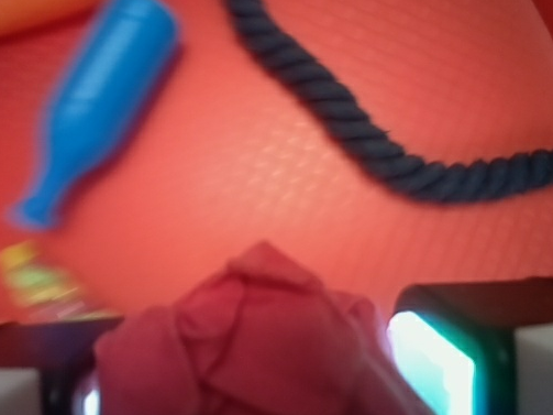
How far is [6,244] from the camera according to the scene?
0.555 feet

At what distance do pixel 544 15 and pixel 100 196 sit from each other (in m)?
0.24

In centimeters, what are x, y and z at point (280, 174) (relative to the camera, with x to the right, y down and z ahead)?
(0.2, -1.5, 16.7)

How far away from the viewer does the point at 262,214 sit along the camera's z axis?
0.17 m

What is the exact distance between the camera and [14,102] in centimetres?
17.3

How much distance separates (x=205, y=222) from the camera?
167 mm

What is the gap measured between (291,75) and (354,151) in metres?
0.04

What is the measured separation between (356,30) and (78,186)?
15.3 cm

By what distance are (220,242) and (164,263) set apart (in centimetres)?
2.8

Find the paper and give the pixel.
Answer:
(254,367)

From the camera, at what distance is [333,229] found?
16.5 cm

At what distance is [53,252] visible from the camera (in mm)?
168

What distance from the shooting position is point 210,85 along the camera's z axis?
17.0 centimetres

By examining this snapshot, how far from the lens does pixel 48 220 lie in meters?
0.15

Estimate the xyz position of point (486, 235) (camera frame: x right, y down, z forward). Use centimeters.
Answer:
(9.6, 1.3, 16.4)
